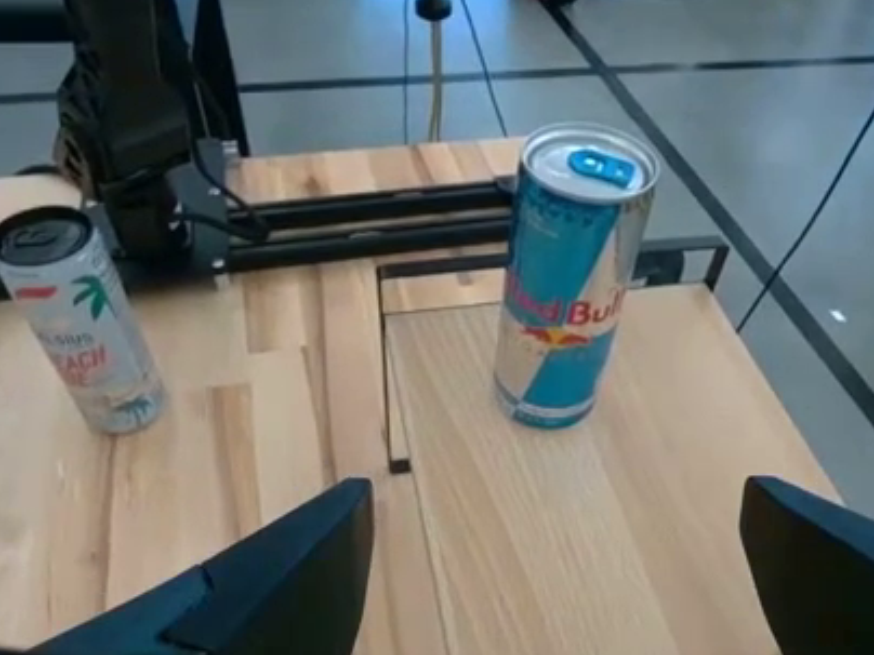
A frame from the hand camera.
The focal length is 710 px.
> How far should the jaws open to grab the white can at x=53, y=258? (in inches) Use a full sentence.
The white can at x=53, y=258 is approximately 2.2 inches in width.
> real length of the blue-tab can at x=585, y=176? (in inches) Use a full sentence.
At its longest, the blue-tab can at x=585, y=176 measures roughly 5.4 inches.
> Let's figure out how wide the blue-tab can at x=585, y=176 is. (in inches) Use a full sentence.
Edge to edge, the blue-tab can at x=585, y=176 spans 1.9 inches.
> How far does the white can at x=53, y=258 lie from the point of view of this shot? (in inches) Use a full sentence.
Relative to the camera, the white can at x=53, y=258 sits at a depth of 15.3 inches.
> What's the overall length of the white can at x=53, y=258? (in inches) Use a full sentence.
The longest measurement of the white can at x=53, y=258 is around 6.1 inches.
